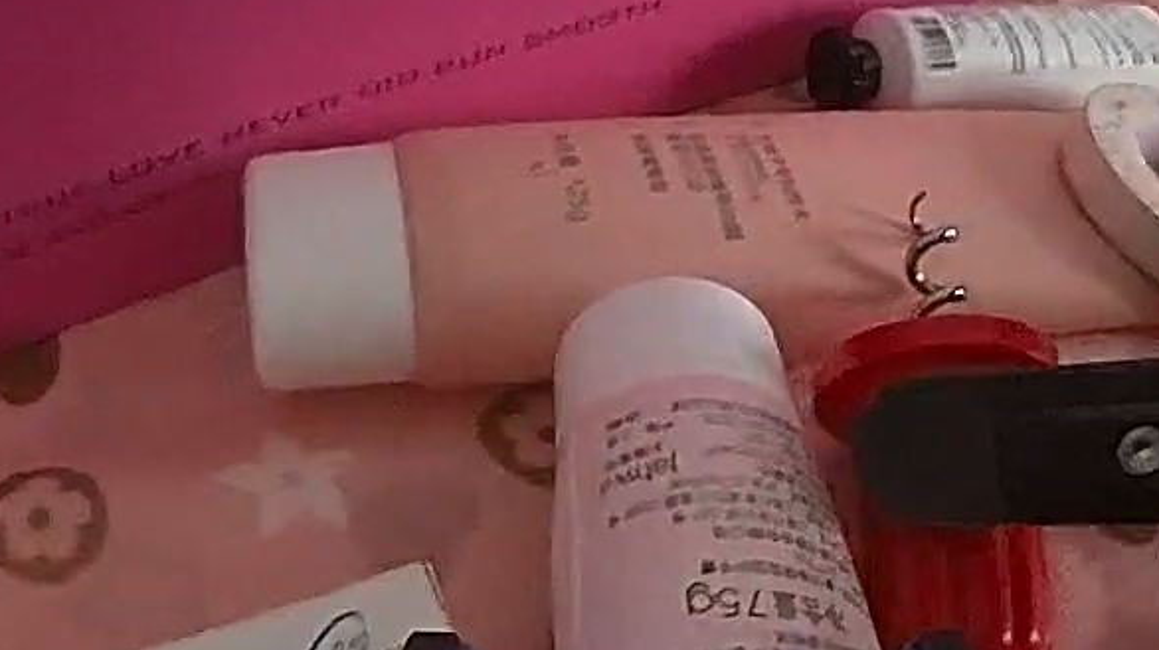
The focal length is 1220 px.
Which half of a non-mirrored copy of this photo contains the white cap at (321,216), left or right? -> left
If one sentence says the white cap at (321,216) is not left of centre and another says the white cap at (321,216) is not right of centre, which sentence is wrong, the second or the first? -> the first
